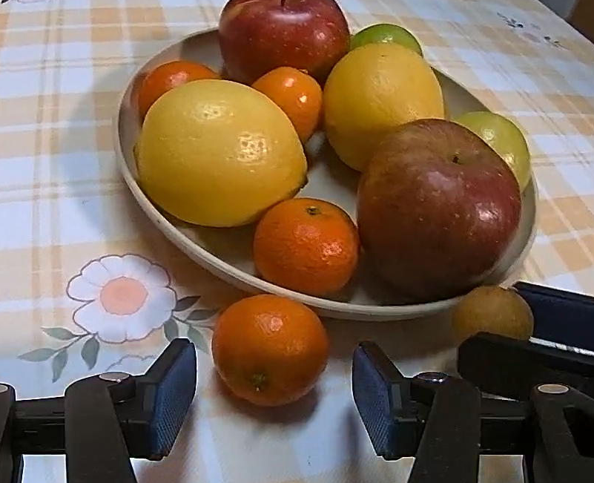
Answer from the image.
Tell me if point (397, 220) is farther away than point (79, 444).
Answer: Yes
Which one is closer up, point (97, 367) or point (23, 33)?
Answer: point (97, 367)
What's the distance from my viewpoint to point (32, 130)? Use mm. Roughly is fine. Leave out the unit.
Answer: 238
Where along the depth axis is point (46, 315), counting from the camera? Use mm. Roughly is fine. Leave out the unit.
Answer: 179
